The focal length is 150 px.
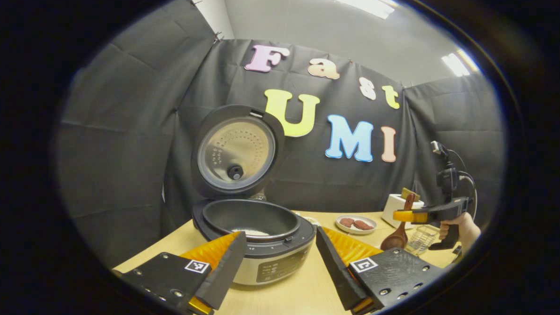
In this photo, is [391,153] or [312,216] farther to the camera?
[391,153]

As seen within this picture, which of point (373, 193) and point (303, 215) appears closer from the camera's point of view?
point (303, 215)

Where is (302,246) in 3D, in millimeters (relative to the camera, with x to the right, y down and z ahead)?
(40, 182, 225)

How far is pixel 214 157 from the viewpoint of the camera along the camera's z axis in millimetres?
338

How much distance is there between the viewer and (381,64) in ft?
3.523

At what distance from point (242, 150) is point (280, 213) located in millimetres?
215

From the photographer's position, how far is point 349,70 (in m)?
0.934

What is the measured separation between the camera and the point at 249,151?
0.403 metres

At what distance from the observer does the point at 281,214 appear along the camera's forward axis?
14.86 inches

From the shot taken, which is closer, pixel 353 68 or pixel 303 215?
pixel 303 215

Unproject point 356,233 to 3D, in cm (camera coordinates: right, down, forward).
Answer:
(32.4, 36.4, 49.9)

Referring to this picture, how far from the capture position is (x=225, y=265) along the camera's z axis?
0.255 feet

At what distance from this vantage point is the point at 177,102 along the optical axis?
26.21 inches

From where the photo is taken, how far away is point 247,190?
422mm

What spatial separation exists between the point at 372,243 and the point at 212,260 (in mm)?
599

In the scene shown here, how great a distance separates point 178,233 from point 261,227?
264 millimetres

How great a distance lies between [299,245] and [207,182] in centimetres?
26.2

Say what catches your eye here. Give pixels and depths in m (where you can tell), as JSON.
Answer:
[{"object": "wooden spoon", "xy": [395, 240]}, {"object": "rice cooker", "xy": [262, 249], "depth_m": 0.195}, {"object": "white chopstick holder", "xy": [395, 205], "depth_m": 0.594}]
